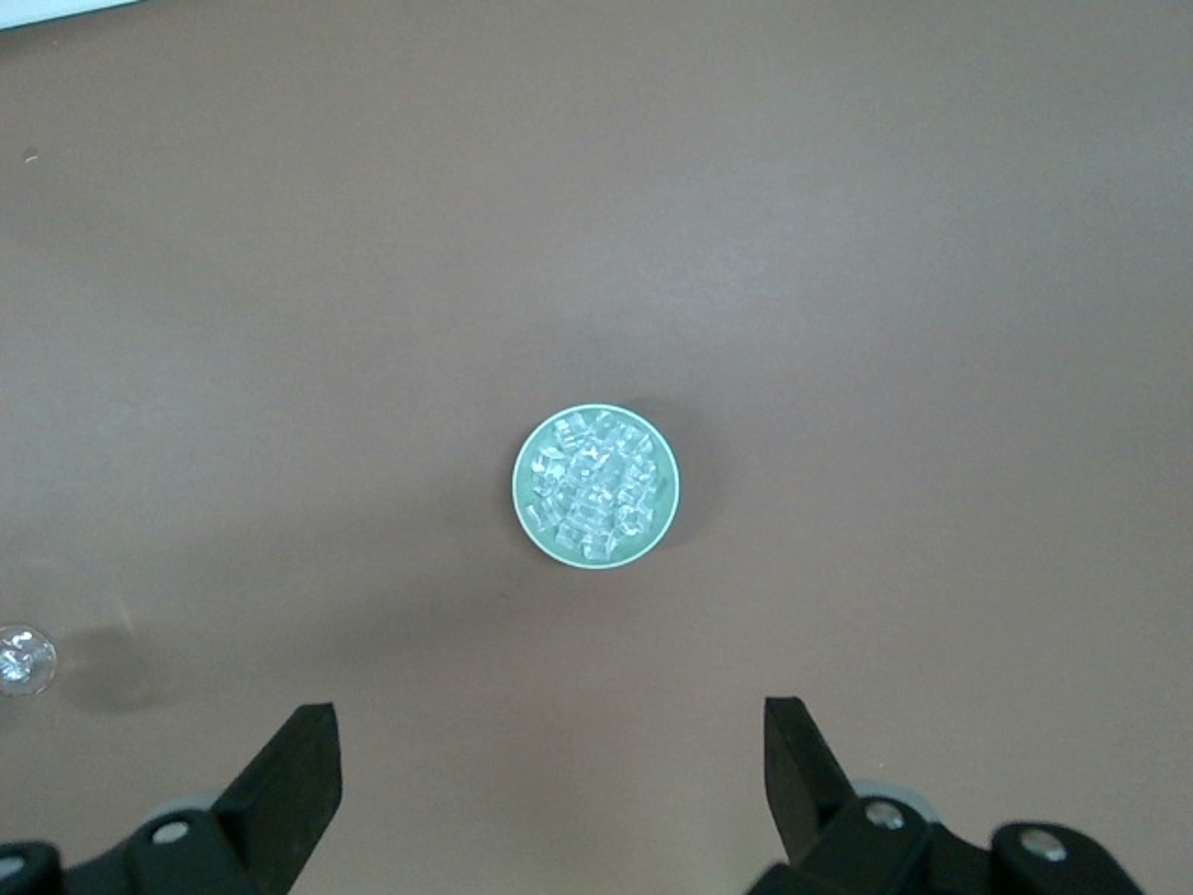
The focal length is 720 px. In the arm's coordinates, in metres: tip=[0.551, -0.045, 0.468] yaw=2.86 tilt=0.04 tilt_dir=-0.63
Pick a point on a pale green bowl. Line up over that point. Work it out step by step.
Pale green bowl: at (630, 549)
Spot straight below the gripper: (602, 469)
Gap right in the picture: about 0.023 m
Gap up in the picture: about -0.065 m
Picture right, in the arm's axes = (cos(yaw), sin(yaw)) = (cos(2.86), sin(2.86)) = (-0.961, 0.278)
Picture up, in the arm's axes = (-sin(yaw), cos(yaw)) = (-0.278, -0.961)
Move = gap right * picture right + gap up * picture up = 0.023 * (-0.961, 0.278) + (-0.065) * (-0.278, -0.961) = (-0.004, 0.069) m
Goal = tip + move = (0.551, -0.045) + (-0.004, 0.069) = (0.547, 0.024) m
Distance to move = sqrt((-0.004)^2 + 0.069^2) = 0.069 m
Lined up already (within 0.02 m)? 0.069 >= 0.02, so no
